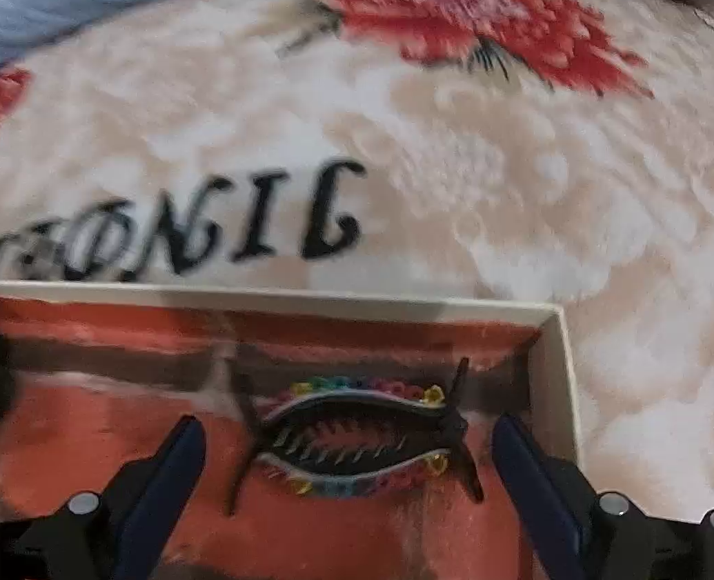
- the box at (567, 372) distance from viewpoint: 0.115 m
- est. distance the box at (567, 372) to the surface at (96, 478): 0.172 m
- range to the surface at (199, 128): 0.223 m
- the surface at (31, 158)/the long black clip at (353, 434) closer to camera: The long black clip at (353, 434)
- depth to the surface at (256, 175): 0.201 m
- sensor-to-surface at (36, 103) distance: 0.281 m
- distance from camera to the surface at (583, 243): 0.164 m
